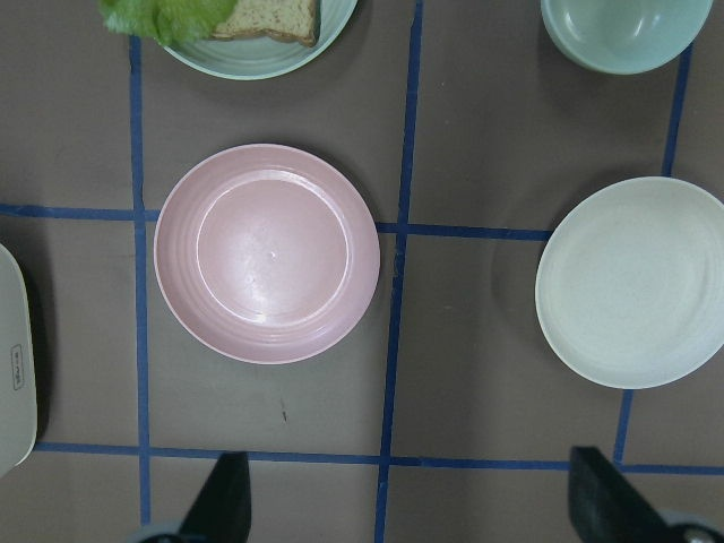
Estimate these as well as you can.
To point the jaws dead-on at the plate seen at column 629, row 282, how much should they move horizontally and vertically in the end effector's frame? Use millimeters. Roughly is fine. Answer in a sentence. To face the plate seen at column 629, row 282 head-on, the hand should translate 238 millimeters to the right and 10 millimeters up.
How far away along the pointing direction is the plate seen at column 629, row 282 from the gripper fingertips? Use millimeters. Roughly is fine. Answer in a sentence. Along the gripper's pointing direction, the plate seen at column 629, row 282 lies ahead of the fingertips by 347 millimeters.
